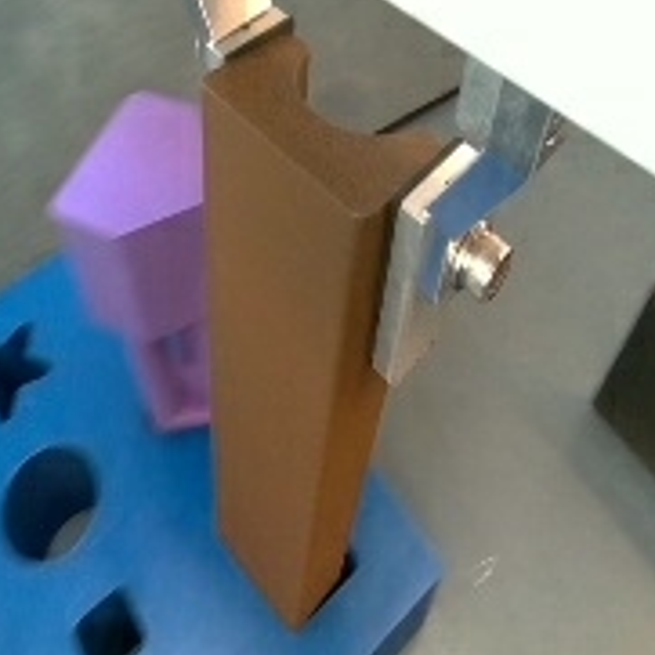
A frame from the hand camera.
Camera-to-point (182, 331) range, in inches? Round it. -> Close to 10 in.
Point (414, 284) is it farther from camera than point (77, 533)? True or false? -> False.
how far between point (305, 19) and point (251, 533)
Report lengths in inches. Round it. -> They're about 12 in apart.
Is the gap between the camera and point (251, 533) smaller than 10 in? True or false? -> True.
